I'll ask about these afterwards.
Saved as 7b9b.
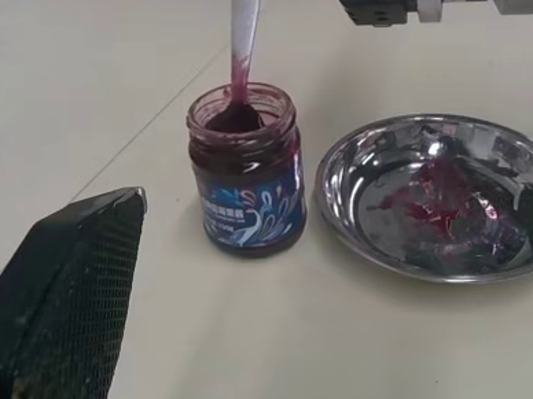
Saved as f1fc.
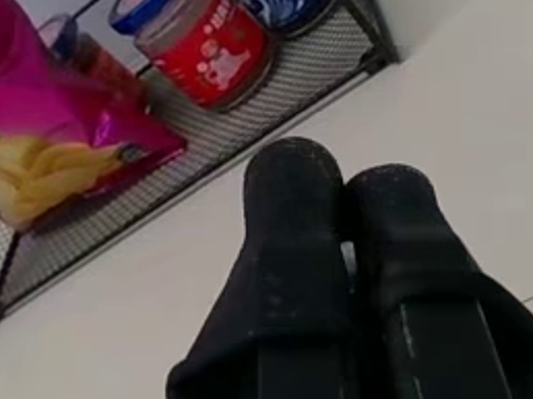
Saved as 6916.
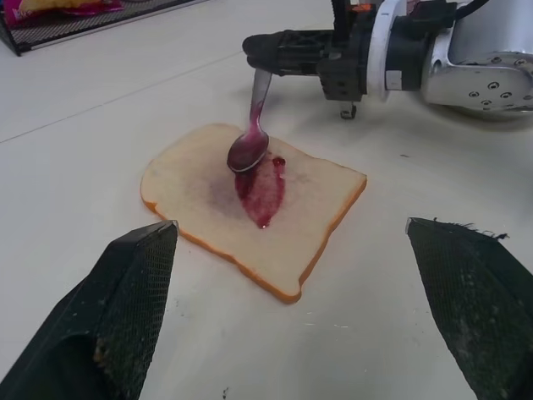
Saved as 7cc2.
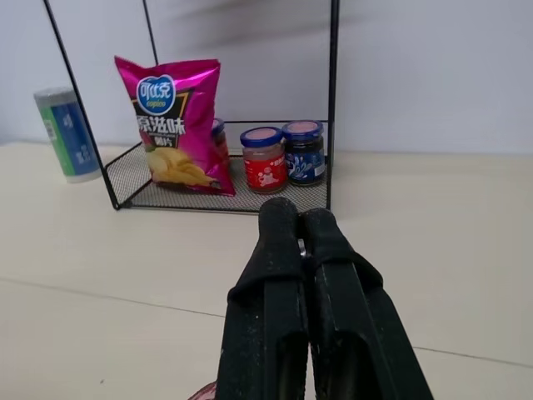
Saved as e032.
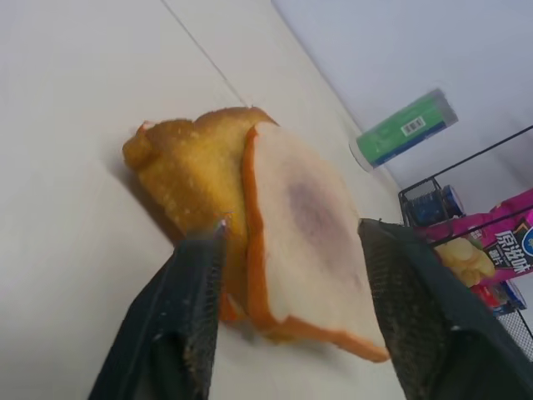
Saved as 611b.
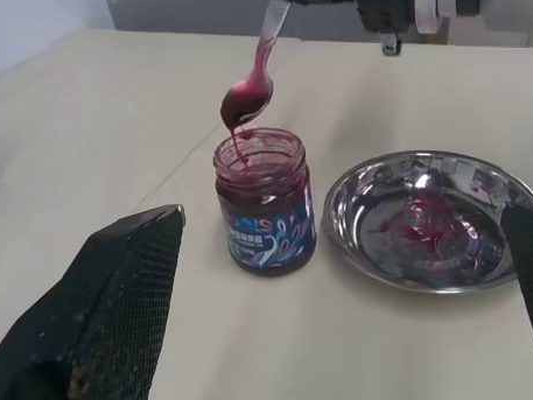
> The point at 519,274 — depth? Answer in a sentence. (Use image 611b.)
From the lens, the point at 519,274 is about 94 millimeters away.
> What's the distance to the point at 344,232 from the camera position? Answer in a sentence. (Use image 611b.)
The camera sees the point at 344,232 at a depth of 294 millimeters.
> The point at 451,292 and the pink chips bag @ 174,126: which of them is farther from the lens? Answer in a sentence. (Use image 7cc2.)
Depth comparison of the point at 451,292 and the pink chips bag @ 174,126: the farther is the pink chips bag @ 174,126.
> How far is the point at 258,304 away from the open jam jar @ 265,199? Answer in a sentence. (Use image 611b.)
The vector from the point at 258,304 to the open jam jar @ 265,199 has a length of 70 millimeters.
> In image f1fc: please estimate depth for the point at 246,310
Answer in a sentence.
Looking through the camera, the point at 246,310 is about 70 millimeters away.
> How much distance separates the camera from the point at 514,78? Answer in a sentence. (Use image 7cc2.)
The estimated depth of the point at 514,78 from the camera is 479 millimeters.
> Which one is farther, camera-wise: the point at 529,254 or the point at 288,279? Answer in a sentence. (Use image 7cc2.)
Of the point at 529,254 and the point at 288,279, the camera is farther from the point at 529,254.
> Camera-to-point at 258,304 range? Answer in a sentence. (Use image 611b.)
The photo places the point at 258,304 at a depth of 279 millimeters.
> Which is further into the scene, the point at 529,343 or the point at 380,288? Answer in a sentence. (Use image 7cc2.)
Of the two, the point at 529,343 and the point at 380,288, the farther is the point at 529,343.
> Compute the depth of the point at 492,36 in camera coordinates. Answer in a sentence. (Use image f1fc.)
In camera coordinates, the point at 492,36 has a depth of 348 millimeters.
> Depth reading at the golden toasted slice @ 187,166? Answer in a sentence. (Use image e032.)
The depth of the golden toasted slice @ 187,166 is 138 millimeters.
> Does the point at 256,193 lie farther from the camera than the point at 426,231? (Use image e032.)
nope
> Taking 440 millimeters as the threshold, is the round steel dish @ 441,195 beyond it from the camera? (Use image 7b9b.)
nope
